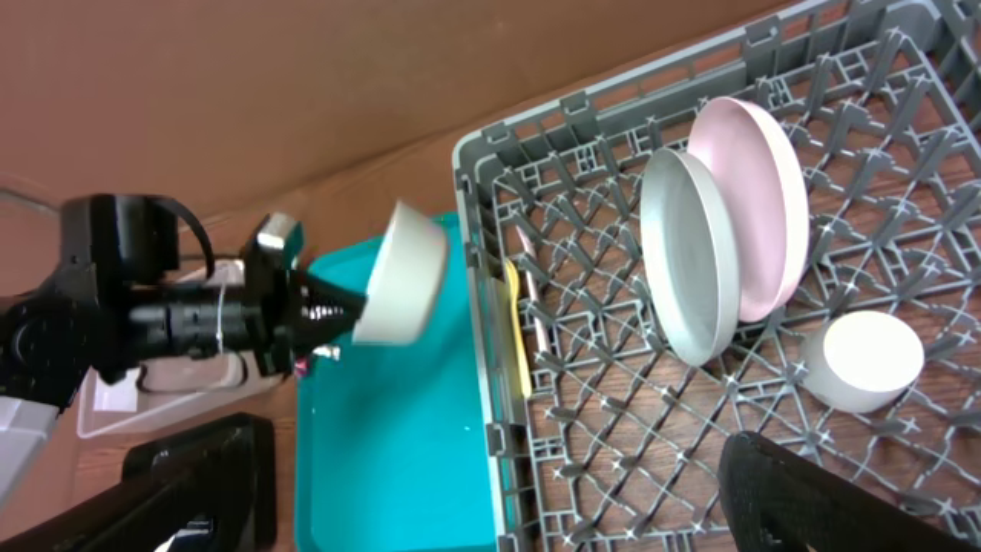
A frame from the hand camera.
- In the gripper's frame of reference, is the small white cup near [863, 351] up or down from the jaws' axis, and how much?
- It's 12.4 centimeters down in the gripper's frame.
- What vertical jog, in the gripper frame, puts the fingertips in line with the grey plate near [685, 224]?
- Move the gripper 7.0 centimeters down.
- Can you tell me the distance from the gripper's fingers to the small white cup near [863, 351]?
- Approximately 37.0 centimeters.
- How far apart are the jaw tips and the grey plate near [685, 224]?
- 39.0 centimeters in a straight line.
